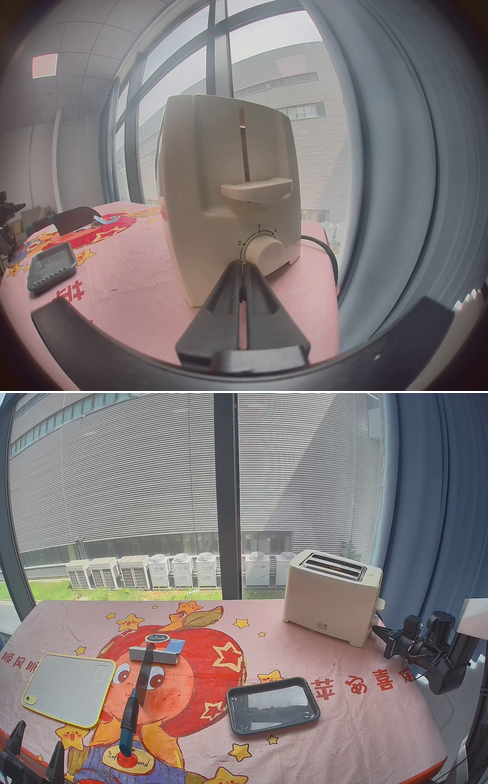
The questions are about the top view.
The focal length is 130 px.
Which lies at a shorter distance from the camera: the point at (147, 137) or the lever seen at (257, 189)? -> lever seen at (257, 189)
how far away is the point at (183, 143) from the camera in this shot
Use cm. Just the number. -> 7.1
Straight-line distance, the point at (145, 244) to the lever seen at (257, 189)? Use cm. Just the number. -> 22.3
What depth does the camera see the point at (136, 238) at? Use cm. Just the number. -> 20.6
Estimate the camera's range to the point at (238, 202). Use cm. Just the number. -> 9.0
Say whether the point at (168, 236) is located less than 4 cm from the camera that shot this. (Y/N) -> N.
